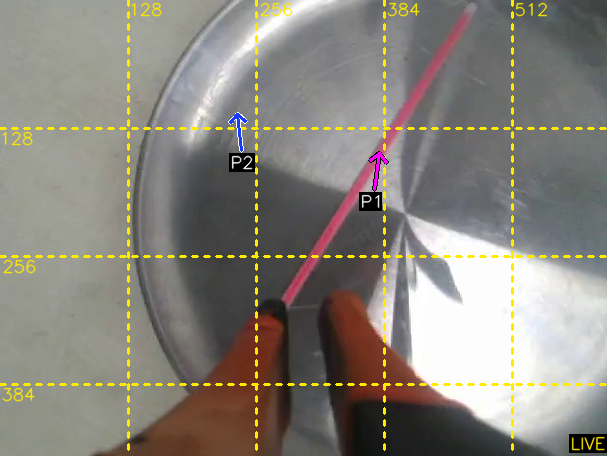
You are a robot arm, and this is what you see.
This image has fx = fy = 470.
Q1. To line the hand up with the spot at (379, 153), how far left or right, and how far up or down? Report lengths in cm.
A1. Right by 3.8 cm, up by 1.8 cm.

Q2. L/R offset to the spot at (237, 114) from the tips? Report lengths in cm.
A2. Left by 3.3 cm.

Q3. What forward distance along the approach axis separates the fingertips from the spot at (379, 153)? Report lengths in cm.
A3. About 12.5 cm.

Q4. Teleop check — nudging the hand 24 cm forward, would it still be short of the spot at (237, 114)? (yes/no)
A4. No.

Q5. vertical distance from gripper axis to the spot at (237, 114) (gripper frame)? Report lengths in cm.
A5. Up by 3.4 cm.

